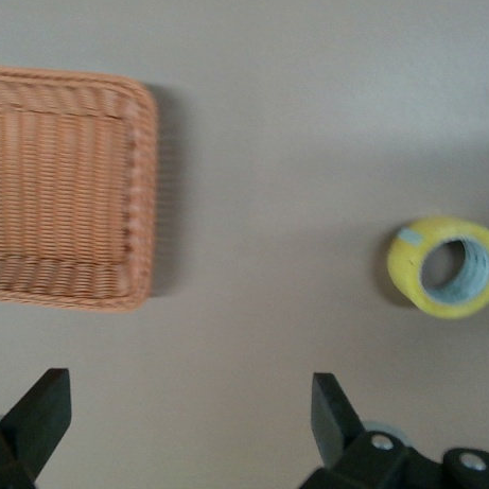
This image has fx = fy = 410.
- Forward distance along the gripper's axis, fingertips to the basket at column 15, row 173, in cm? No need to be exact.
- 32 cm along the approach axis.
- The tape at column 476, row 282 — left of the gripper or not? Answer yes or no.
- No
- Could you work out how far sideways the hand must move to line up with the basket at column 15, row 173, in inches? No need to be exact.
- It's 9 in left.
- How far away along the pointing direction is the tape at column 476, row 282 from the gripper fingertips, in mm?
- I'd say 301 mm.
